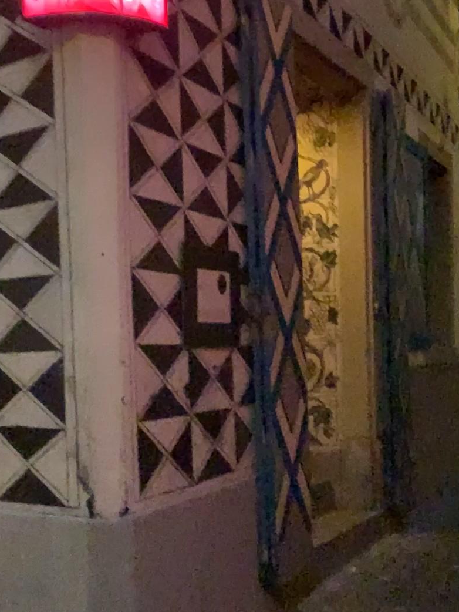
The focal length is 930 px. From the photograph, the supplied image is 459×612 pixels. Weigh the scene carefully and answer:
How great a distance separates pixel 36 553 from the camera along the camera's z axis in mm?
3252

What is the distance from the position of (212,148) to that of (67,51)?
0.83 meters

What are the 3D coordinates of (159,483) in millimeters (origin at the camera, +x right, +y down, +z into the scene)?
(-252, 639, 3401)

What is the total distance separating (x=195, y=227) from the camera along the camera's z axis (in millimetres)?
3673

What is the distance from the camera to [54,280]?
10.5 ft

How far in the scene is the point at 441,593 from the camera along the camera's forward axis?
456 cm

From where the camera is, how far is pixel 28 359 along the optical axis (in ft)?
11.0

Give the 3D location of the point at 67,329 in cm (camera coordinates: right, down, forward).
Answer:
(-56, 8, 319)

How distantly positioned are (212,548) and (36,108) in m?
1.82

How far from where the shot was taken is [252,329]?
13.4 ft

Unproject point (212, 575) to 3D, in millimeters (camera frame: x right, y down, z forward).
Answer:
(-66, 1040, 3665)

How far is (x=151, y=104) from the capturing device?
3.45 meters

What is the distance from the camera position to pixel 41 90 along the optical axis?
3.36m

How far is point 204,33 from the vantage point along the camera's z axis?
150 inches
